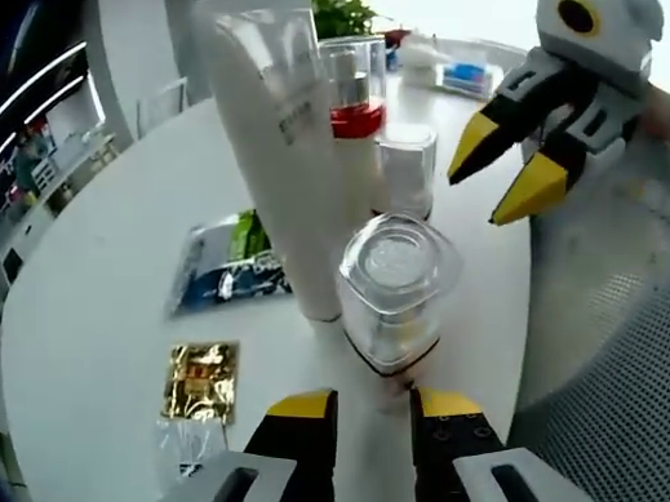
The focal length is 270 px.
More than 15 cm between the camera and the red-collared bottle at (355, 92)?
no
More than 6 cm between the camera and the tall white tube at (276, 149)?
yes
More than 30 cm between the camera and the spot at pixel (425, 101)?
yes
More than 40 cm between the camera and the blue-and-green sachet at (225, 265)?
no
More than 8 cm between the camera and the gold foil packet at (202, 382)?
yes
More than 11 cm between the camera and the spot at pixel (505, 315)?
yes
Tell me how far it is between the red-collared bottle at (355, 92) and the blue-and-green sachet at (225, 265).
I'd say 18.6 cm.
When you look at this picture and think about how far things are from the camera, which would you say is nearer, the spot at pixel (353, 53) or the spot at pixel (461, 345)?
That's the spot at pixel (353, 53).
